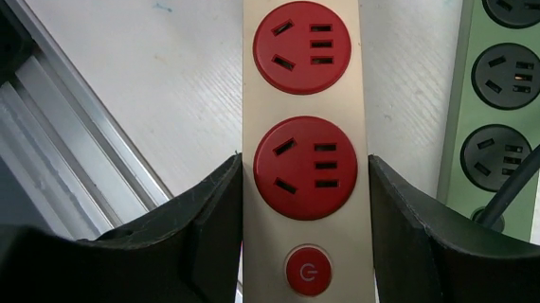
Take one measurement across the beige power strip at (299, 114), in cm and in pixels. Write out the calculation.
Real size: about 4.3 cm
Edges: (243, 114), (364, 114)
Size in pixels = 364 - 243 = 121 px
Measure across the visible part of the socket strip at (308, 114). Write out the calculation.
Real size: about 4.3 cm
Edges: (243, 115), (364, 114)
Size in pixels = sqrt((364 - 243)^2 + (115 - 114)^2) = 121 px
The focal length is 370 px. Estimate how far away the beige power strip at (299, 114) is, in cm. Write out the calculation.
Depth = focal length * real size / size in pixels = 370 * 4.3 / 121 = 13.1 cm
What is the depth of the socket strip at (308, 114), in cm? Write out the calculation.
Depth = focal length * real size / size in pixels = 370 * 4.3 / 121 = 13.1 cm
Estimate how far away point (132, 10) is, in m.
0.274
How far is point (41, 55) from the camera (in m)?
0.285
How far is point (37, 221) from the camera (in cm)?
27.5
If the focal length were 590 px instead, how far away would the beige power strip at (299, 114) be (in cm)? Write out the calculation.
Depth = focal length * real size / size in pixels = 590 * 4.3 / 121 = 21.0 cm
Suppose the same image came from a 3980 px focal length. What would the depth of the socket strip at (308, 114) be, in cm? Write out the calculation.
Depth = focal length * real size / size in pixels = 3980 * 4.3 / 121 = 141.4 cm
